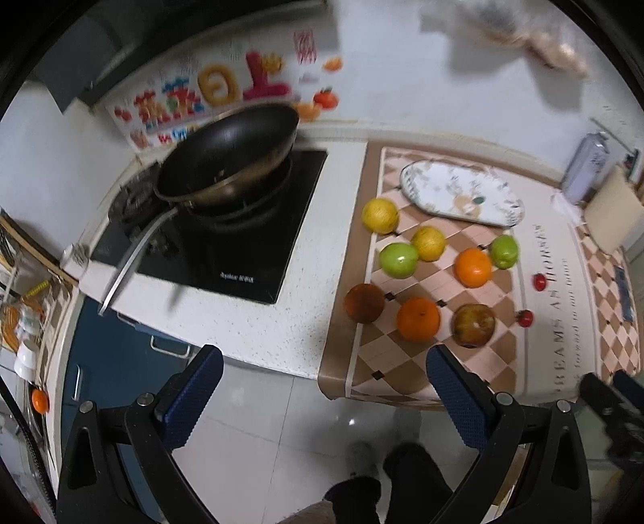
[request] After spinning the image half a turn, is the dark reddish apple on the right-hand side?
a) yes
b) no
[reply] b
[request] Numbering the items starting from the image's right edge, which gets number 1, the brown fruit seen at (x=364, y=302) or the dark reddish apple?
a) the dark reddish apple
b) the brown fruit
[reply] a
